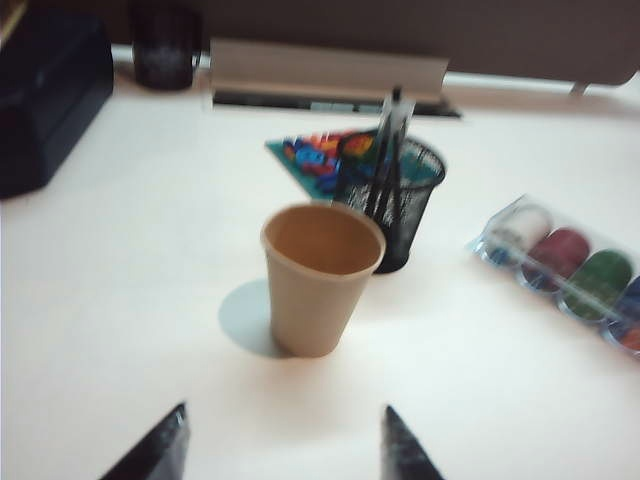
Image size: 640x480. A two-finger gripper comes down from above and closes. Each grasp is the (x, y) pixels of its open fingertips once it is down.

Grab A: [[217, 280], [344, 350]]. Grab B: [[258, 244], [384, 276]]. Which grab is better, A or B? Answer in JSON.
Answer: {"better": "B", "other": "slips"}

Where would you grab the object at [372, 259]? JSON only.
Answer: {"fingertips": [[249, 256], [383, 282]]}

